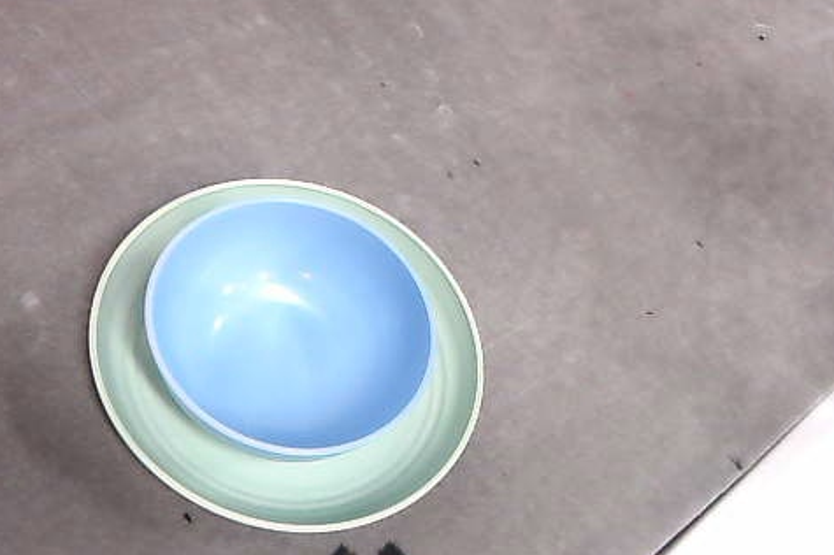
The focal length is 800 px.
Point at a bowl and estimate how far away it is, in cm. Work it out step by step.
Position in the image: (290, 329)
Endpoints: (187, 227), (386, 426)
Size in pixels = sqrt((386 - 187)^2 + (426 - 227)^2) = 281 px
True size: about 13.8 cm
Distance = focal length * true size / size in pixels = 800 * 13.8 / 281 = 39.3 cm
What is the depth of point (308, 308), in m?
0.439
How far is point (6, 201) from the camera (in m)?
0.422
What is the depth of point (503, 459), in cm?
43.7
